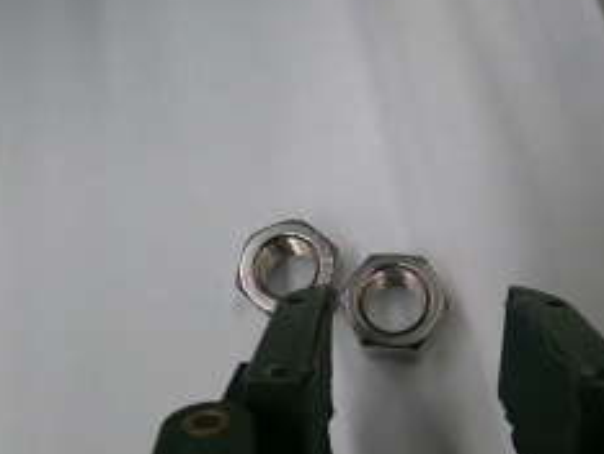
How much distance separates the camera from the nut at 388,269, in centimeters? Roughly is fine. ~13 centimeters
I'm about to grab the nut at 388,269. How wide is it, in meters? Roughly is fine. ~0.02 meters
